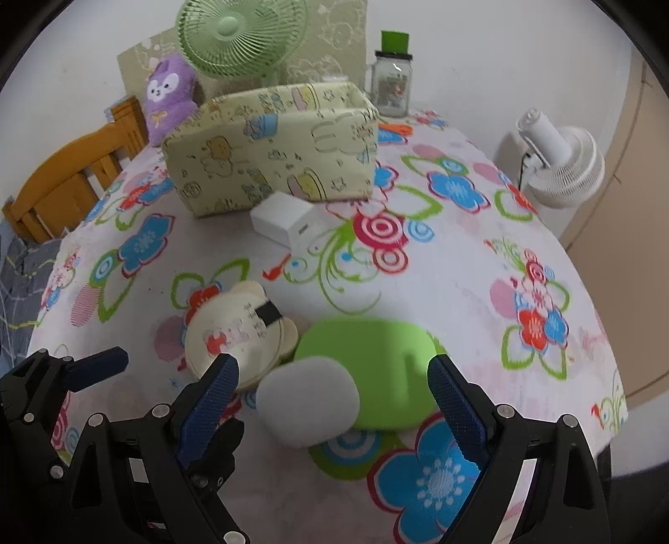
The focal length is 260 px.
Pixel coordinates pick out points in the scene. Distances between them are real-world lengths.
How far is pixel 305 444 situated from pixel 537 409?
16.5 centimetres

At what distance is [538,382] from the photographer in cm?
14.0

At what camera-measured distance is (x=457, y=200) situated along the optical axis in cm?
25.7

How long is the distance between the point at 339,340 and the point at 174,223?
0.229 m

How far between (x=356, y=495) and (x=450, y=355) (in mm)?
110

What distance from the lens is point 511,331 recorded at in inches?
6.54

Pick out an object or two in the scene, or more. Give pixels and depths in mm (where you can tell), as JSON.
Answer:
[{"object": "white box", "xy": [284, 220], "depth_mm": 203}, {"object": "green lid", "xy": [395, 42]}, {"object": "white fan", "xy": [560, 163]}, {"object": "green fan", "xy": [240, 37]}, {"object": "bin", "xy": [272, 151], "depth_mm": 193}, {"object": "purple plush toy", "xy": [169, 96], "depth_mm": 340}]

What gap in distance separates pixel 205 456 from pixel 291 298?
127 mm

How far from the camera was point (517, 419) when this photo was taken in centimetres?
5.9

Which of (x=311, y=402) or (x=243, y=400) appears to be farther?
(x=243, y=400)

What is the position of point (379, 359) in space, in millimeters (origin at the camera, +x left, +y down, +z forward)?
(-29, 45, 155)

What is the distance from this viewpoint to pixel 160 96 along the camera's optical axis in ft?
1.095

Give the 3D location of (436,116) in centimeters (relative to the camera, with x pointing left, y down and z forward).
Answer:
(-23.0, -37.6, 44.5)

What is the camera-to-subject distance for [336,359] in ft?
0.513

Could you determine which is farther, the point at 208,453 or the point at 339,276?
the point at 339,276

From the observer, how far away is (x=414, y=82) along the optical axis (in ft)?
1.509

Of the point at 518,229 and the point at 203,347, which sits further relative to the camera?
the point at 518,229

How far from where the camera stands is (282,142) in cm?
18.7
